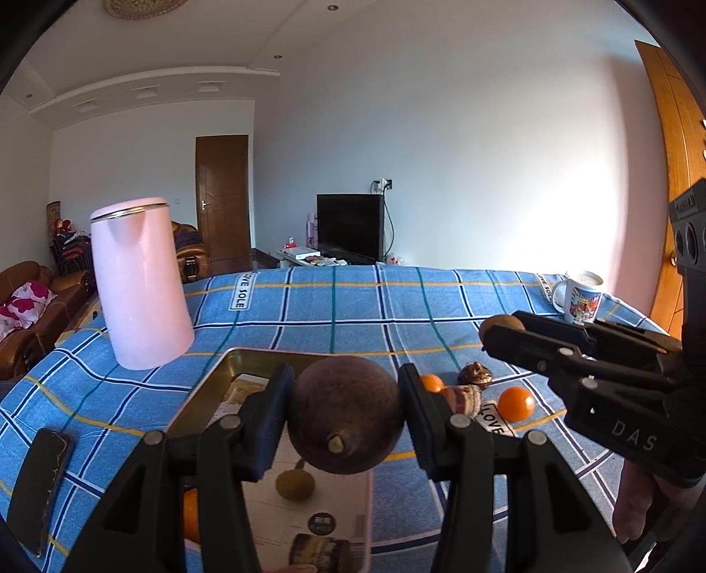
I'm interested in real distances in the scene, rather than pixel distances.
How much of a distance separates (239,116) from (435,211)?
152.76 inches

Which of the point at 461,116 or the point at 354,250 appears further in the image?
the point at 354,250

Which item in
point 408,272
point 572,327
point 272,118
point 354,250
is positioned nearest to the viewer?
point 572,327

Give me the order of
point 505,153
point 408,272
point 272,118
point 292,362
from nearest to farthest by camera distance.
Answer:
1. point 292,362
2. point 408,272
3. point 505,153
4. point 272,118

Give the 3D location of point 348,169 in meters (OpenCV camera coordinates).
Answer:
(0.028, -1.080, 2.026)

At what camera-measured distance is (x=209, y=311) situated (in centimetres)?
41.7

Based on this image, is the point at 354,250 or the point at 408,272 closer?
the point at 408,272

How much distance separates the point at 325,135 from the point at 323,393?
2624 mm

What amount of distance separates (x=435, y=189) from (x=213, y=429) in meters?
1.648

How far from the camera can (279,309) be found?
42.2 centimetres

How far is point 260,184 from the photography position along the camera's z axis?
12.108 ft

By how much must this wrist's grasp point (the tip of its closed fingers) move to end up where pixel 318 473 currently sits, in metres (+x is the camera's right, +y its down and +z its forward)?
(-0.021, 0.098, 0.047)

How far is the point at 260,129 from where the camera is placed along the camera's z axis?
340.3 centimetres

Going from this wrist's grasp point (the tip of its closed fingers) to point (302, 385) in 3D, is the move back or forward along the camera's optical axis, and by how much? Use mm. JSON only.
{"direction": "back", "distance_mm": 33}

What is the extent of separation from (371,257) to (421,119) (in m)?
0.987

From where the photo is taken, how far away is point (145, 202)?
24.2 centimetres

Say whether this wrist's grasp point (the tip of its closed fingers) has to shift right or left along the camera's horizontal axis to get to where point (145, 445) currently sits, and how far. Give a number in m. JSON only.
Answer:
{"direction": "left", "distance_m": 0.061}

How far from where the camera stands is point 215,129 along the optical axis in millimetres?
3272

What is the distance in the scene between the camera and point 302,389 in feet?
0.315

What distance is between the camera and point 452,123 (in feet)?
3.932

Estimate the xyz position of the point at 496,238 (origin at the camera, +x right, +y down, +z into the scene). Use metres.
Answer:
(0.781, -0.326, 1.215)

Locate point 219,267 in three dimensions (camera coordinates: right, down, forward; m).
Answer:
(-1.884, -0.516, 3.729)

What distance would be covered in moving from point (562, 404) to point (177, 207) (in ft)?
14.685

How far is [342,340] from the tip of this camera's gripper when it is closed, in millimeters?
243

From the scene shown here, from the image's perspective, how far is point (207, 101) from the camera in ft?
9.705

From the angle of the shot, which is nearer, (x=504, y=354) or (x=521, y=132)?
(x=504, y=354)

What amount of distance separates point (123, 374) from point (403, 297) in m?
0.450
